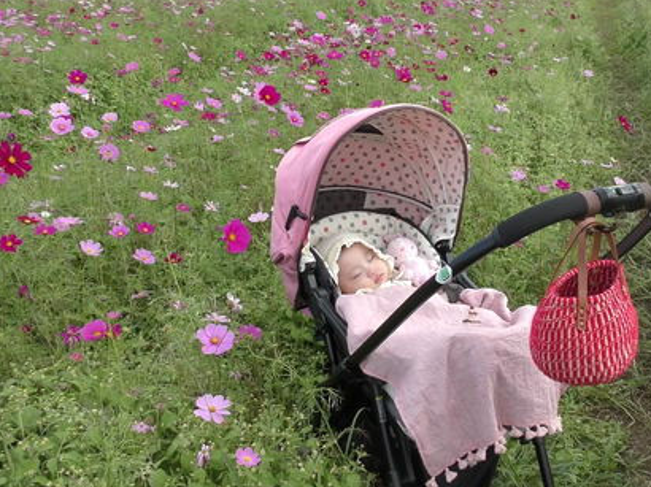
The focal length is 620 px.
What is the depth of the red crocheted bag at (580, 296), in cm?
135.2
